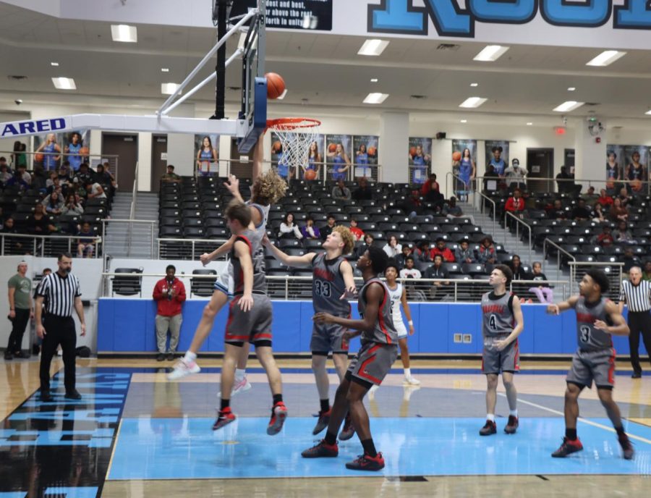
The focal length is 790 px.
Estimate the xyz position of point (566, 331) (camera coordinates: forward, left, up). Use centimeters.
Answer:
(1811, -551, -189)

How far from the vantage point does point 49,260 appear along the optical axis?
17406 millimetres

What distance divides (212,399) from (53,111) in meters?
23.5

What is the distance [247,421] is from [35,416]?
2407 mm

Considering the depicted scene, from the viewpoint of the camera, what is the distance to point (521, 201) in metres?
24.8

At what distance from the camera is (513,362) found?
867 cm

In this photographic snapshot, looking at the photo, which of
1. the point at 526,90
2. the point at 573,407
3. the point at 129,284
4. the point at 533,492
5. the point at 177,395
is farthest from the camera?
the point at 526,90

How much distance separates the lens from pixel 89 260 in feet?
57.4

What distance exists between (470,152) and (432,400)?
24.1 metres

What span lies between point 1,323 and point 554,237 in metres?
14.5

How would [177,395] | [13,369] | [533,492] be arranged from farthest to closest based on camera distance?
[13,369]
[177,395]
[533,492]

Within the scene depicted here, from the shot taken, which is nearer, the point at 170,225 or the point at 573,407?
the point at 573,407

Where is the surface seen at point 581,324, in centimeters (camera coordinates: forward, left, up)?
(775, -250, -74)

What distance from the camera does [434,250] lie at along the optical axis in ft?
63.4

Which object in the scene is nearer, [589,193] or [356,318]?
[356,318]

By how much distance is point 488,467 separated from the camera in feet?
22.7

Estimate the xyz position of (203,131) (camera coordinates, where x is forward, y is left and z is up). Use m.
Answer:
(8.25, 1.27, 1.22)

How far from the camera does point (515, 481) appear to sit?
6.43m

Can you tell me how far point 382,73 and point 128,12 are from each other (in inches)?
321

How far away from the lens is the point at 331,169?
104 ft

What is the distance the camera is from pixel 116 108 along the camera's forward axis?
100 feet

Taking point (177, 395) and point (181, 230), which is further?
point (181, 230)

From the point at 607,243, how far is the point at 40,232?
1480cm
